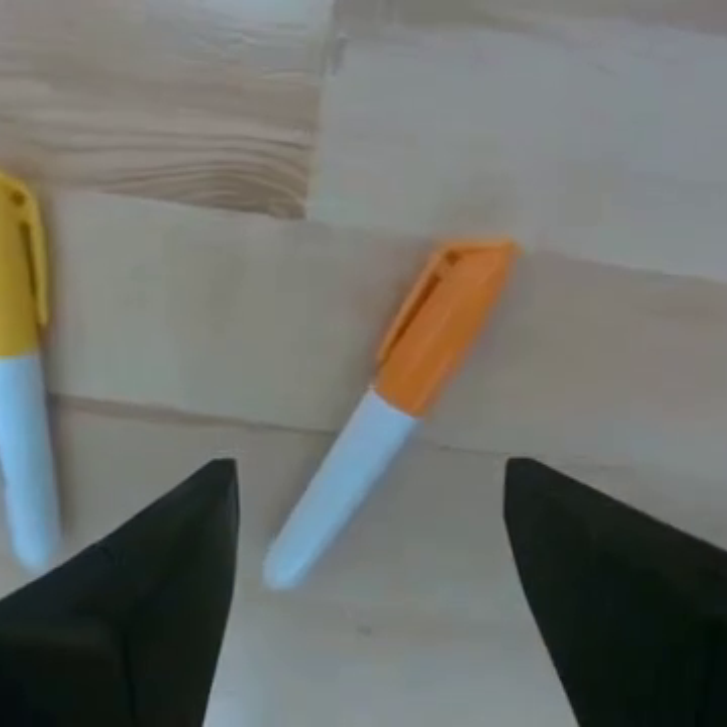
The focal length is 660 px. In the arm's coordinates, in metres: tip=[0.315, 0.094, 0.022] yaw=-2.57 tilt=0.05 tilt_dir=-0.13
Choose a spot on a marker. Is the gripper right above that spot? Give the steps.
Marker: pixel (449, 303)
Spot straight below the gripper: (366, 420)
Offset right in the picture ≈ 0.015 m
Offset up in the picture ≈ 0.024 m
Picture right, in the arm's axes = (cos(yaw), sin(yaw)) = (cos(-2.57), sin(-2.57)) = (-0.841, -0.541)
Picture up, in the arm's axes = (-sin(yaw), cos(yaw)) = (0.541, -0.841)
Move = offset right * picture right + offset up * picture up = 0.015 * (-0.841, -0.541) + 0.024 * (0.541, -0.841) = (0.000, -0.028) m
Target = tip + move = (0.315, 0.094) + (0.000, -0.028) = (0.315, 0.066) m
Length of the move = sqrt(0.000^2 + (-0.028)^2) = 0.028 m
Lined up (within 0.02 m)? 0.028 >= 0.02, so no
